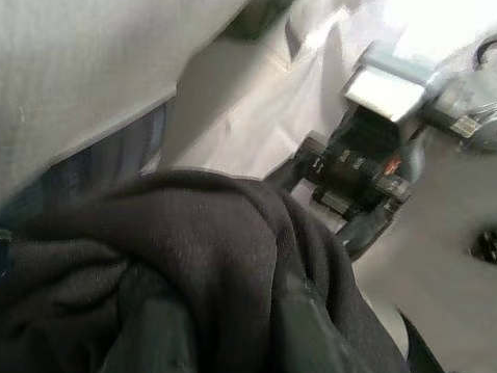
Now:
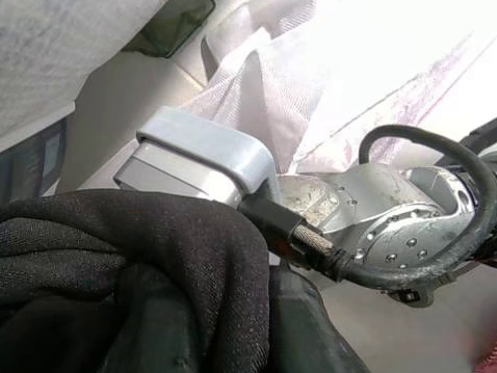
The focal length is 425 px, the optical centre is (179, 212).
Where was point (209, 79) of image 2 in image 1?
[293, 55]
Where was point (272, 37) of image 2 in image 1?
[352, 12]
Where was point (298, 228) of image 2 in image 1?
moved
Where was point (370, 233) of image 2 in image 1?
moved
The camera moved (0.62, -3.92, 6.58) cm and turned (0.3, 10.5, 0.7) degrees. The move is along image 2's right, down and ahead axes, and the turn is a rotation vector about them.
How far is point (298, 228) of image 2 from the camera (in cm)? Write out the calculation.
In image 1: it moved, so can't triangulate
Depth ≈ 11.3 cm
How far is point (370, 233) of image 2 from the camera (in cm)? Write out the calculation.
In image 1: it moved, so can't triangulate
Depth ≈ 19.3 cm
